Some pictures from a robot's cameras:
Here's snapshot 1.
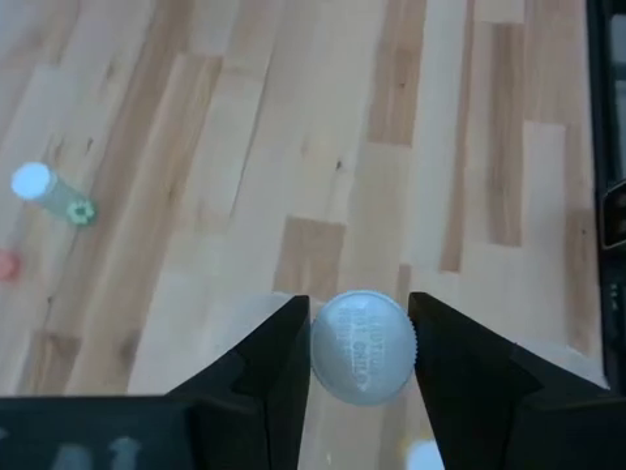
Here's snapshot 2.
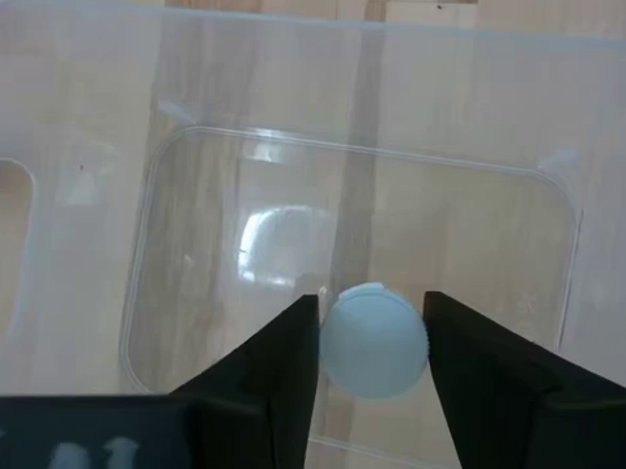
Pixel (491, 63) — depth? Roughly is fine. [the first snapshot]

14 inches

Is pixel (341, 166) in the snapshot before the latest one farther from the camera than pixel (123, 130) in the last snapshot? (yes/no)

Yes

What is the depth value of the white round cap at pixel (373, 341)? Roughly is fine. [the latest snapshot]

4 inches

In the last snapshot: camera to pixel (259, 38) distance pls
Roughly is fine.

7 inches

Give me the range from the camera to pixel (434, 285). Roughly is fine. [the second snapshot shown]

6 inches

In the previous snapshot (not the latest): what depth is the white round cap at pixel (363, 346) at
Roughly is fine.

4 inches

